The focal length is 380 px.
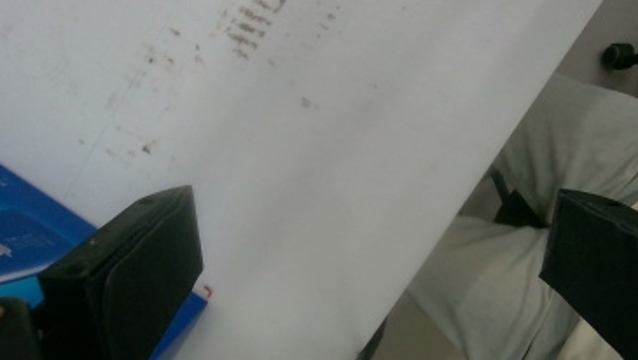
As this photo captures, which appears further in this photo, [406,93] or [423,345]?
[423,345]

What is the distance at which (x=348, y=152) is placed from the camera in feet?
1.078

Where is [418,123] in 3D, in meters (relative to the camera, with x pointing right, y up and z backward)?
(0.086, 0.049, -0.324)

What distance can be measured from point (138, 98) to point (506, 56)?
31.7 centimetres

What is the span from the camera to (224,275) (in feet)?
1.117

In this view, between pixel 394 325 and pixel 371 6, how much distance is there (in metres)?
0.914

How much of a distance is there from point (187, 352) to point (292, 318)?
102 millimetres

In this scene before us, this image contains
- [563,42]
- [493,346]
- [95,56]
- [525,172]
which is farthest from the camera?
[525,172]

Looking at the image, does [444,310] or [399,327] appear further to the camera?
[399,327]

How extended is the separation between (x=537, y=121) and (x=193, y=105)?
0.394 meters

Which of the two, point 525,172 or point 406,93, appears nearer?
point 406,93

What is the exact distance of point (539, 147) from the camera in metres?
0.462

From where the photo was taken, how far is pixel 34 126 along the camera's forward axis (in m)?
0.342

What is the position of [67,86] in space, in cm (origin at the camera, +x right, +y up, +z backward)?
(-21.8, 8.1, -33.8)

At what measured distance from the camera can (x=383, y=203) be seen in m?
0.330

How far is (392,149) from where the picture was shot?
1.072ft

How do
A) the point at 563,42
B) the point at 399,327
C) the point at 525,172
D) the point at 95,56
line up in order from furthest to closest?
the point at 399,327
the point at 525,172
the point at 95,56
the point at 563,42

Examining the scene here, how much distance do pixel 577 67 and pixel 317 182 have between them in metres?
0.949

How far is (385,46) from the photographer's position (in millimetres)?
322

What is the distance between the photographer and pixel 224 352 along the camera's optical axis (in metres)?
0.345

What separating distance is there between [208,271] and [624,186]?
18.53 inches

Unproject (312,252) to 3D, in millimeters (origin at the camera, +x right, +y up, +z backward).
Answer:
(-6, -64, -335)

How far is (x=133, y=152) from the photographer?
1.109ft
